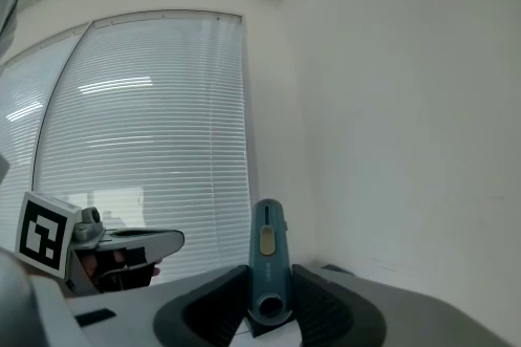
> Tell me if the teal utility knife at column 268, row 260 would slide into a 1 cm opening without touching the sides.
Nope.
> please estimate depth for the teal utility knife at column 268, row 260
0.105 m.
